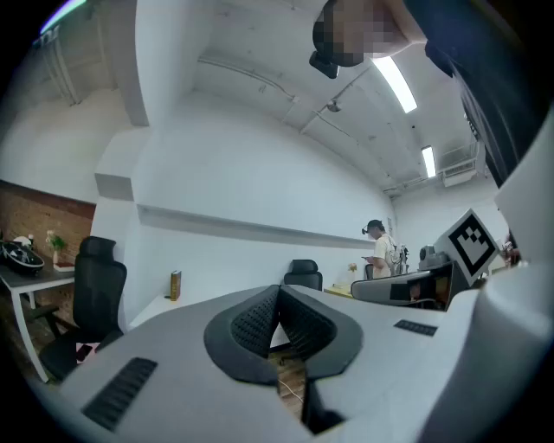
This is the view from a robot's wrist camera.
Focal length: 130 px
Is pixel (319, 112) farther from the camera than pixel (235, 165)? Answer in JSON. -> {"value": true}
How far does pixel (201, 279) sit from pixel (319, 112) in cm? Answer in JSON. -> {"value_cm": 247}
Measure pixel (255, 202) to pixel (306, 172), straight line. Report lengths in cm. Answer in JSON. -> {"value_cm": 91}
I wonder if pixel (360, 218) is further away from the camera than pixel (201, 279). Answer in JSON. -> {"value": true}
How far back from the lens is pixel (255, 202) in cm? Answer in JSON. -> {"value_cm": 127}
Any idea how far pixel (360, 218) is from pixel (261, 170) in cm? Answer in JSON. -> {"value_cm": 205}
